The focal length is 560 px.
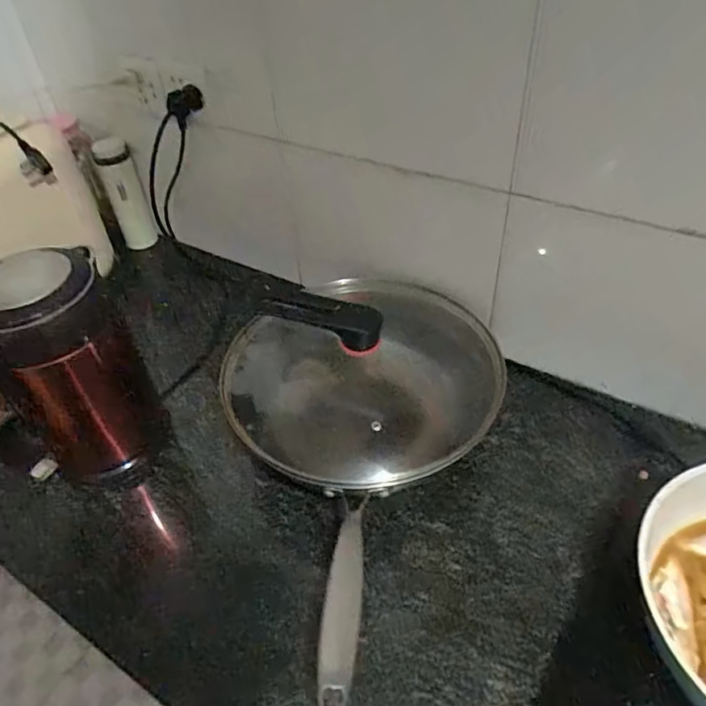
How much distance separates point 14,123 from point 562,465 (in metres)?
0.90

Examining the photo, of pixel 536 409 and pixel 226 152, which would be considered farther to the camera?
pixel 226 152

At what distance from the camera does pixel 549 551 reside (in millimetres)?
602

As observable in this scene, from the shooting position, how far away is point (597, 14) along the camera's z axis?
1.943 feet

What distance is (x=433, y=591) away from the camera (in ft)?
1.91

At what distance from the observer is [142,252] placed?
1.17 m

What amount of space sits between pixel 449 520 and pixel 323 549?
0.475 ft

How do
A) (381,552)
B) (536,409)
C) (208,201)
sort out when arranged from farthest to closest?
(208,201)
(536,409)
(381,552)

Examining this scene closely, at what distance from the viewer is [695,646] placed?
45.5cm

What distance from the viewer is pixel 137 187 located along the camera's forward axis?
1070 millimetres

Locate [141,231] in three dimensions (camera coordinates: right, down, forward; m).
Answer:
(-0.433, -0.250, 1.152)

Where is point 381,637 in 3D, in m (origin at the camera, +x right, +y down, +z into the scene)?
(0.028, 0.278, 0.549)

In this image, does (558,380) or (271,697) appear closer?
(271,697)

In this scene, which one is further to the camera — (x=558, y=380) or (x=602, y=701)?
(x=558, y=380)

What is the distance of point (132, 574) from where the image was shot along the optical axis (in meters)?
0.74

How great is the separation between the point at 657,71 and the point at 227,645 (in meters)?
0.82

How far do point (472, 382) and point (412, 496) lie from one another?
0.21 metres

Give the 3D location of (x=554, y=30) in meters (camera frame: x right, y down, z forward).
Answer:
(0.210, -0.335, 0.587)

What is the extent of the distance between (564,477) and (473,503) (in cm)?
11.6

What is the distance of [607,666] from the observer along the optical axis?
509mm

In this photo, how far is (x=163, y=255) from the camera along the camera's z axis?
1.17 metres

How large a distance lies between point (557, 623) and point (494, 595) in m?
0.06

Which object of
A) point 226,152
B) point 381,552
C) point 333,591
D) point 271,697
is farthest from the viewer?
point 226,152
